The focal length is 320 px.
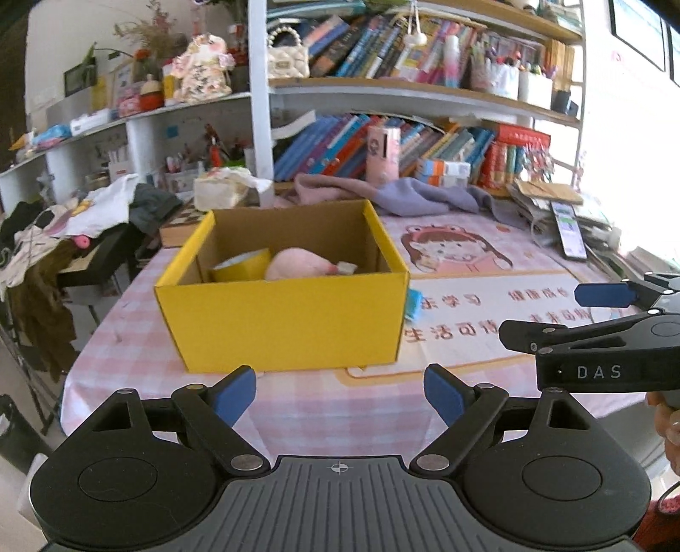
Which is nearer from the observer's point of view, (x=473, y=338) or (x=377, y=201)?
(x=473, y=338)

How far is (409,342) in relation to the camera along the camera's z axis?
372mm

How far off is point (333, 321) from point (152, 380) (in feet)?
0.733

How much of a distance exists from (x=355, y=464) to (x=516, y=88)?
0.931 meters

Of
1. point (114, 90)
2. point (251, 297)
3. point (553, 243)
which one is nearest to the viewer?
point (251, 297)

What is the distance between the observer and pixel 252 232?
45.5 centimetres

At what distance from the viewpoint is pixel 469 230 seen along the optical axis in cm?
67.2

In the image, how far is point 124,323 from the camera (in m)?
0.390

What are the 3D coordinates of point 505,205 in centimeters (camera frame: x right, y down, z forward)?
(46.4, -24.7, 78.6)

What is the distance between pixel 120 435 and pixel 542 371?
0.503 ft

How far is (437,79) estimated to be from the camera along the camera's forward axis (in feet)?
2.247

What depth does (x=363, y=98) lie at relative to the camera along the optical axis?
2.771 feet

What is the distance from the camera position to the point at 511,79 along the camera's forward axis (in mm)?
602

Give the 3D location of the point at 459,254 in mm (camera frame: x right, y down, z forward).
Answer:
(223, -73, 568)

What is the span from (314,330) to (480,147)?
2.659 ft

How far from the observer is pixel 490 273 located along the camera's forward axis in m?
0.513

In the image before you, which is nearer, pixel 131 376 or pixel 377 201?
pixel 131 376

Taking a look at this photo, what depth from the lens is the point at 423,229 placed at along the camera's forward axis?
65.9 centimetres

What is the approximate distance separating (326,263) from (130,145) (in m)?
0.779

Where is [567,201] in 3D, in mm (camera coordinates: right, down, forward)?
(564, -231, 622)

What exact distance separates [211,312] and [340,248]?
24.8 centimetres

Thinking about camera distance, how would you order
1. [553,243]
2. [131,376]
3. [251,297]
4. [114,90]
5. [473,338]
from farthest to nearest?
[114,90], [553,243], [473,338], [131,376], [251,297]

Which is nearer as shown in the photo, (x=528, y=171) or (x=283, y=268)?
(x=283, y=268)
